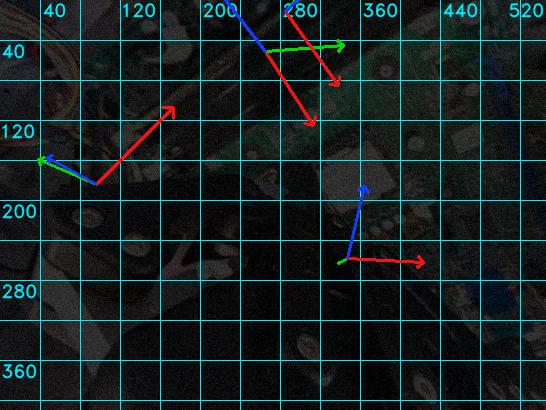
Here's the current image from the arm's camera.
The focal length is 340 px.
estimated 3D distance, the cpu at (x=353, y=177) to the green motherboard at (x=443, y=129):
4.9 cm.
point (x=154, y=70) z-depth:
15.7 cm.
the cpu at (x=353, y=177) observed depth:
17.3 cm.
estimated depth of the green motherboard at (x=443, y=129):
16.4 cm.
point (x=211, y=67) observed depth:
12.4 cm.
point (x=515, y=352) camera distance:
15.7 cm.
